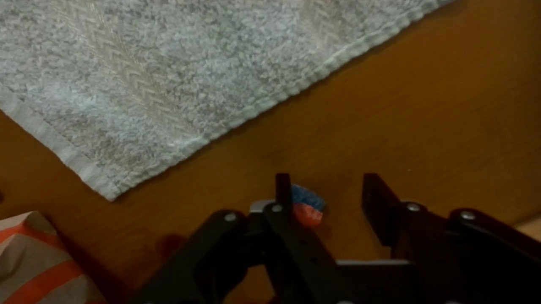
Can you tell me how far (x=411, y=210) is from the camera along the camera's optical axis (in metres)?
0.123

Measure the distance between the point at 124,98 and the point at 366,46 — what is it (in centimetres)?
12.4

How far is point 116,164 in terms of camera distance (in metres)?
0.173

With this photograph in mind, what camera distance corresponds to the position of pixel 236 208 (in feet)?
0.628

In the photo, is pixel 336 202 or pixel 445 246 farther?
pixel 336 202

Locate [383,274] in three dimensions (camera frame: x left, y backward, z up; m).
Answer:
(-0.033, -0.091, -0.035)

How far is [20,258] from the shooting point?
6.39 inches

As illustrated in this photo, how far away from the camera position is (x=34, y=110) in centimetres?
15.8

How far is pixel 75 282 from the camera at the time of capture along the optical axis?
0.177m

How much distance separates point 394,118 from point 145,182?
14.6 cm

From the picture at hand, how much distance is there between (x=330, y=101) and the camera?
0.543 feet

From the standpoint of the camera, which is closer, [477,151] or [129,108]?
[129,108]

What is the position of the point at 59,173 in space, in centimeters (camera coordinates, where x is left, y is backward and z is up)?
(12.2, -17.7, -1.1)

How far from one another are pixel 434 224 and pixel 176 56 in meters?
0.132

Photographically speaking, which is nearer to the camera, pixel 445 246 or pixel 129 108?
pixel 445 246

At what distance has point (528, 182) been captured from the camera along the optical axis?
0.622 feet

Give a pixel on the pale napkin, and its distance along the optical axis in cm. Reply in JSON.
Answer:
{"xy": [203, 76], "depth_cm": 15.2}

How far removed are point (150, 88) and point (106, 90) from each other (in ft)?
0.071
